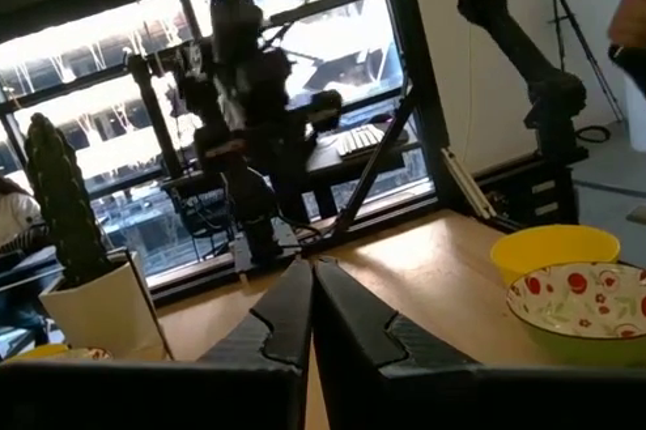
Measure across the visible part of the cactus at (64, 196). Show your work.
Physical size ≈ 5.9 cm
Edges: (41, 205), (85, 190)
Size in pixels = √((85 - 41)² + (205 - 190)²) = 46 px
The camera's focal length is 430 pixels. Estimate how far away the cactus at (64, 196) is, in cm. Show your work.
Distance = focal length × physical size / size in pixels = 430 × 5.9 / 46 = 55.2 cm
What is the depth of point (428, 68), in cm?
74.6
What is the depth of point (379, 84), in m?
3.42
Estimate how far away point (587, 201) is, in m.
2.52
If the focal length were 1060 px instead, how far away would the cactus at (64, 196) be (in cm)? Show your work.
Distance = focal length × physical size / size in pixels = 1060 × 5.9 / 46 = 136.0 cm
